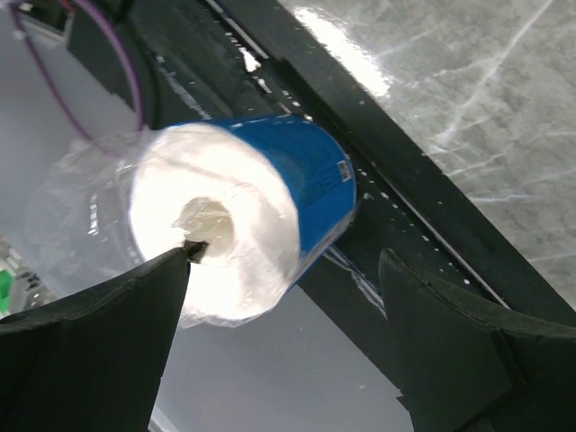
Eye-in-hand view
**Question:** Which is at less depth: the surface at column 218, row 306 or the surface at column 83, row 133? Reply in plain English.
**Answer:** Looking at the surface at column 218, row 306 and the surface at column 83, row 133, what sits nearer the lens is the surface at column 218, row 306.

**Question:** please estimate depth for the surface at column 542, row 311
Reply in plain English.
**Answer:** Looking through the camera, the surface at column 542, row 311 is about 232 mm away.

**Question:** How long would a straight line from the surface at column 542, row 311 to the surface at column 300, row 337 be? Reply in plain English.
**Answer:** The actual distance between the surface at column 542, row 311 and the surface at column 300, row 337 is close to 197 mm.

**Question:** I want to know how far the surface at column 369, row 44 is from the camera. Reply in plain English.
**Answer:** The camera is separated from the surface at column 369, row 44 by 220 mm.

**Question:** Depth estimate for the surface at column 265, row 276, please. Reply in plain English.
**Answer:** The picture puts the surface at column 265, row 276 at a depth of 177 mm.

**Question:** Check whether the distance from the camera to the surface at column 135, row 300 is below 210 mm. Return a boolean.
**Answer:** true

